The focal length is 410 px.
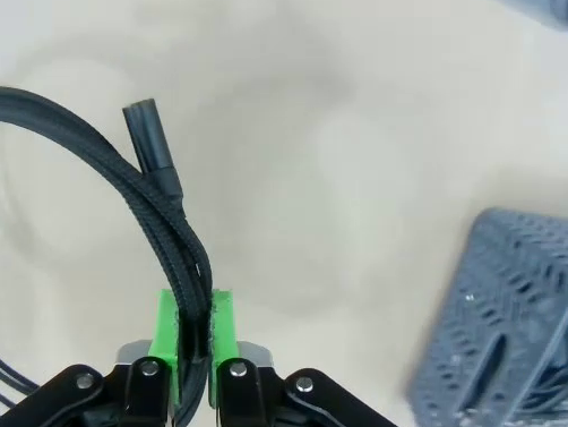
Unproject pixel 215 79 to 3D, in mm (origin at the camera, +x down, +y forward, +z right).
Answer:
(-82, 241, -42)

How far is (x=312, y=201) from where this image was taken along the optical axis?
0.903 feet

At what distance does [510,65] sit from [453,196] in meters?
0.11

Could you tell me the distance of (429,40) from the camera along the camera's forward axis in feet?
0.81

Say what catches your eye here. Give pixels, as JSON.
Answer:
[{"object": "coiled black cable", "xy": [123, 181]}]

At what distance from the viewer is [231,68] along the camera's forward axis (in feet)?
0.79

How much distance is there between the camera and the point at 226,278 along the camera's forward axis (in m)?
0.29

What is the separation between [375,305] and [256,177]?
0.14 metres

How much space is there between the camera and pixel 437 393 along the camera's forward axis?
0.978 feet

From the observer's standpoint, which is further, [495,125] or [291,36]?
[495,125]

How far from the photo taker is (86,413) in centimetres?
8.3

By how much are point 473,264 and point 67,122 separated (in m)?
0.28

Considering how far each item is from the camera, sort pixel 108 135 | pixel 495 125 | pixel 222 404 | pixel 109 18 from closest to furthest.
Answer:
1. pixel 222 404
2. pixel 109 18
3. pixel 108 135
4. pixel 495 125

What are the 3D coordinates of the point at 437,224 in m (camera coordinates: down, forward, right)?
(0.009, 0.293, 0.114)

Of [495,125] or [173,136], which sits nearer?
[173,136]

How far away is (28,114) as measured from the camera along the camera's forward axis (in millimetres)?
108

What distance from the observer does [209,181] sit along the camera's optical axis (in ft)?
0.86

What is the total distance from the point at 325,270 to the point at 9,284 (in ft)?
0.81
